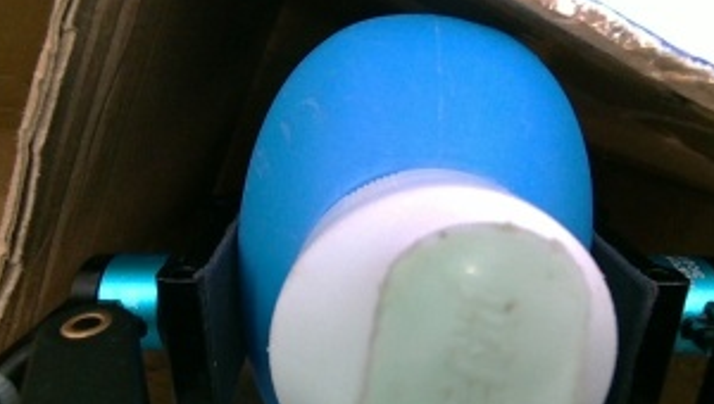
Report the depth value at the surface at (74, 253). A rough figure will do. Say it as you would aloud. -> eight centimetres
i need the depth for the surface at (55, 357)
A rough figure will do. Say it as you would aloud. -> six centimetres
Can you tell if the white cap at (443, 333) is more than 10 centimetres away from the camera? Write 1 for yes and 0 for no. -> 0
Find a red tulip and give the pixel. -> no red tulip in view
